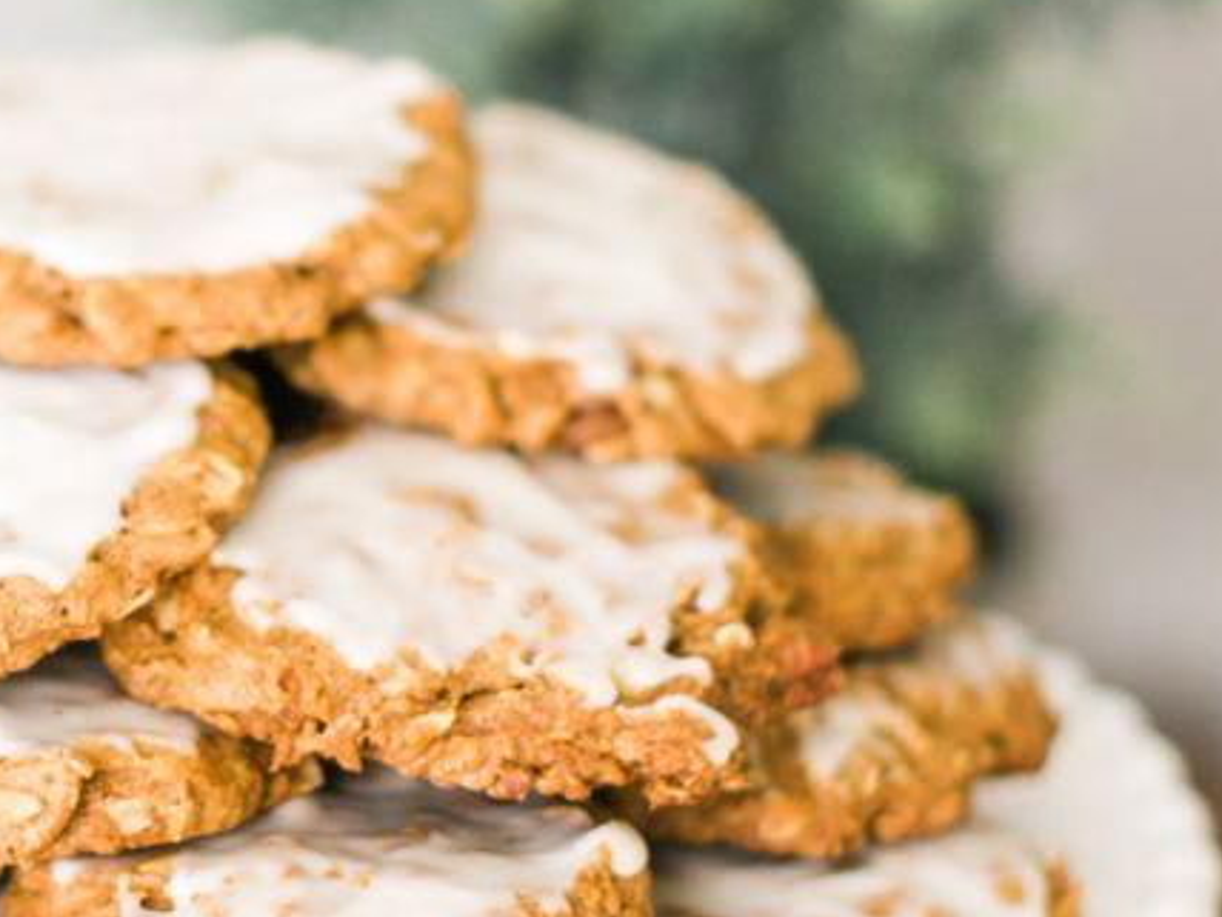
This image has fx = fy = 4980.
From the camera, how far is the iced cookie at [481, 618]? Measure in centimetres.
The camera is 61.2 centimetres from the iced cookie at [481, 618].
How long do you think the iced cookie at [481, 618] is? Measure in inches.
around 3.4 inches
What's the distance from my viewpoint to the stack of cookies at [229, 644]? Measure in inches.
Around 24.1 inches.
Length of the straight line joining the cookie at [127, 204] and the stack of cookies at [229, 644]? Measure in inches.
About 2.6 inches apart.
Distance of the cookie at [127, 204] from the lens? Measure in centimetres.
About 64.6 centimetres from the camera.
